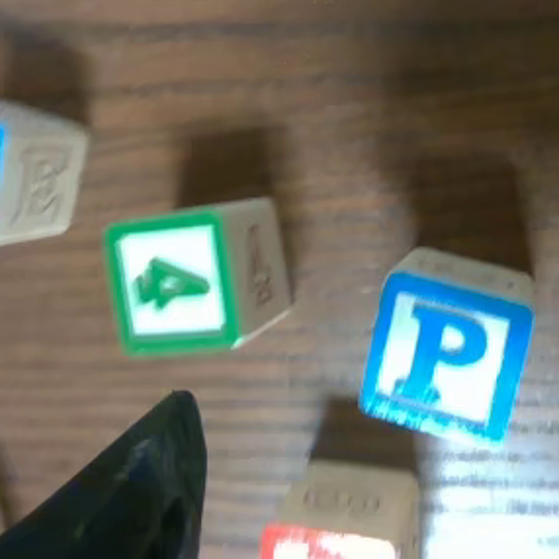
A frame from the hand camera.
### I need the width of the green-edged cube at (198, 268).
4.0 cm

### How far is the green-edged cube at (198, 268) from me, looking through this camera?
13.6 cm

